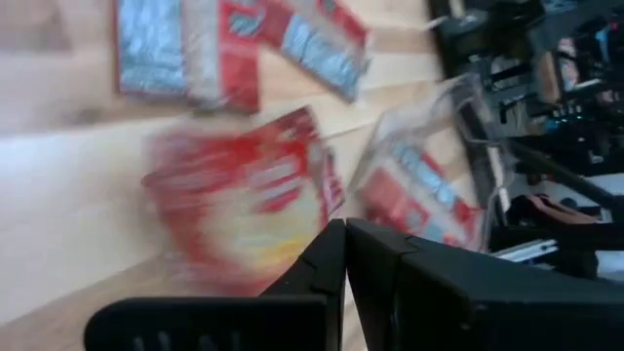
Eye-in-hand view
Say the depth of point column 175, row 326.
Answer: about 3.7 cm
Which has the lower depth value, point column 448, row 161 or point column 164, row 191?
Answer: point column 164, row 191
Which has more distance from the camera: point column 162, row 157 or point column 325, row 253?
Answer: point column 162, row 157
